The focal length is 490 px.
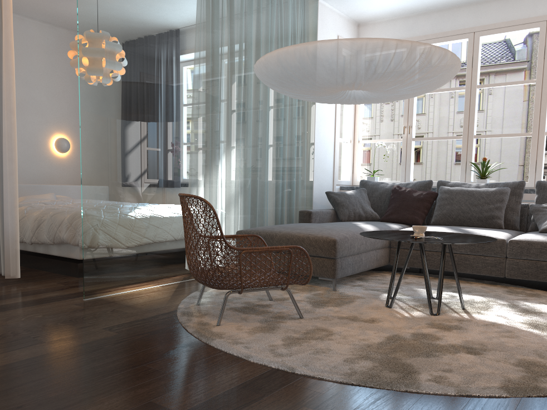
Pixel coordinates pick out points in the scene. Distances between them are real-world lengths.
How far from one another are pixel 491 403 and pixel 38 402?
160 centimetres

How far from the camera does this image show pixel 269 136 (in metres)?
4.82

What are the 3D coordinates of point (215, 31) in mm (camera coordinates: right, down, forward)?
(-472, -1419, 4170)

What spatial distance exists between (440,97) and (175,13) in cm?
6187

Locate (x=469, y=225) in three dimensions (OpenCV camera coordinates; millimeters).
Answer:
(1834, 188, 4589)

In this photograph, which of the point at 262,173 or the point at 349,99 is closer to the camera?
the point at 349,99

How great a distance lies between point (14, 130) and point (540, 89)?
4822 mm

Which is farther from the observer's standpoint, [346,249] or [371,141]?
[371,141]

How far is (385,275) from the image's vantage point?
14.3ft

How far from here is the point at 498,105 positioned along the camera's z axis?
56.5 meters

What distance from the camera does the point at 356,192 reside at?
5.33 metres

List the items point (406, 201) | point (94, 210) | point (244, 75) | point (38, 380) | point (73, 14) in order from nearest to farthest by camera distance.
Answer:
point (38, 380) < point (94, 210) < point (244, 75) < point (406, 201) < point (73, 14)

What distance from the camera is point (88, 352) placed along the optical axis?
218 cm

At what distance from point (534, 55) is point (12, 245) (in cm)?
6062

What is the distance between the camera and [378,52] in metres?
2.99

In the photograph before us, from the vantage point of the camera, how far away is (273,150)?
16.0 ft

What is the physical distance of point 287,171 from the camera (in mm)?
5085

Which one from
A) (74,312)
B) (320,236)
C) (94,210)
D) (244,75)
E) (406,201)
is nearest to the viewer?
(74,312)

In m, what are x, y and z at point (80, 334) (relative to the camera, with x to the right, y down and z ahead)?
(-0.98, 0.66, 2.46)

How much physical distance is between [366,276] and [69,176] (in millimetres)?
4431

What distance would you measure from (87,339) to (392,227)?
305 cm

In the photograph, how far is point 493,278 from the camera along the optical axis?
14.2ft

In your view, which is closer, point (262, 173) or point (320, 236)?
point (320, 236)
